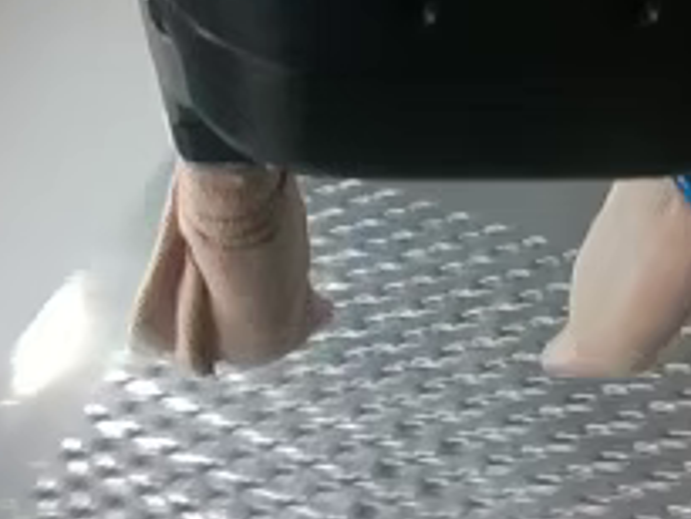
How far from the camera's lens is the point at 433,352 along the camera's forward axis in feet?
1.472

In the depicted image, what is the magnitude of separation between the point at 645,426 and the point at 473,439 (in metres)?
0.070

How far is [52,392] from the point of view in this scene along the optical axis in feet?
1.561

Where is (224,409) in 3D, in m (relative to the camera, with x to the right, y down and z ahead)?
(-0.053, 0.066, 0.452)

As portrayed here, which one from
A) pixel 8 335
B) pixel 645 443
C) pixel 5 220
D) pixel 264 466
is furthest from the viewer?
pixel 5 220

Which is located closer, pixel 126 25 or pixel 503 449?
pixel 503 449

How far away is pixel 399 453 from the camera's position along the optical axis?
16.68 inches

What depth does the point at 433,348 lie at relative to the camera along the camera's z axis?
45.0 centimetres

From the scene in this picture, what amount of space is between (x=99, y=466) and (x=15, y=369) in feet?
0.245

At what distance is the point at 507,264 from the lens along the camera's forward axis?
468 millimetres

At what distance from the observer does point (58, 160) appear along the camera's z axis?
605 millimetres

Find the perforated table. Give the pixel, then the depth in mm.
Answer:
[503, 513], 400 mm

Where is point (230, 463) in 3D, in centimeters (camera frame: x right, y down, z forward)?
(-4.9, 8.7, 43.5)

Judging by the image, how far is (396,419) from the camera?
433mm

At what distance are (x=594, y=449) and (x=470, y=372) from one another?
63 millimetres

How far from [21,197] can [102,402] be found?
0.567 feet

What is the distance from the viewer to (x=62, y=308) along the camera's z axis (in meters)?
0.504

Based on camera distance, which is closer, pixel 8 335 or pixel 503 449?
pixel 503 449
